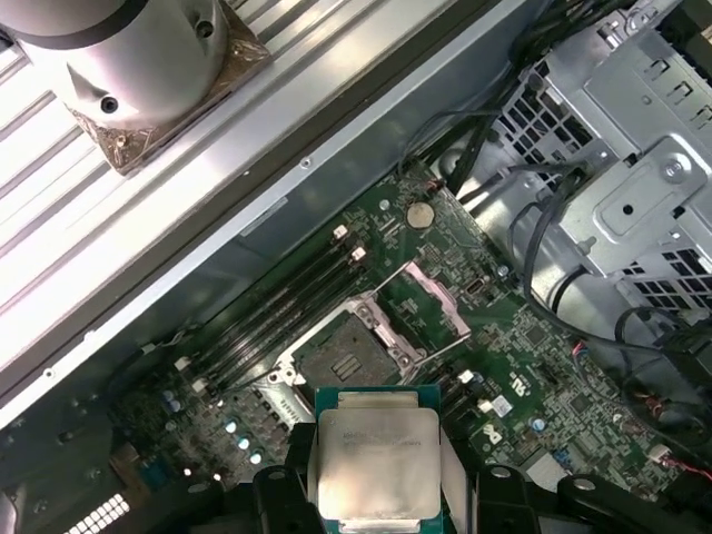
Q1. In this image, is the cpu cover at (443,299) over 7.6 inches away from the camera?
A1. yes

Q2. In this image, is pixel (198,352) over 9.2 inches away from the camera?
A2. yes

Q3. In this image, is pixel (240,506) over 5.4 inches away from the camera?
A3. no

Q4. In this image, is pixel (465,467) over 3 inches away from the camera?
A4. yes

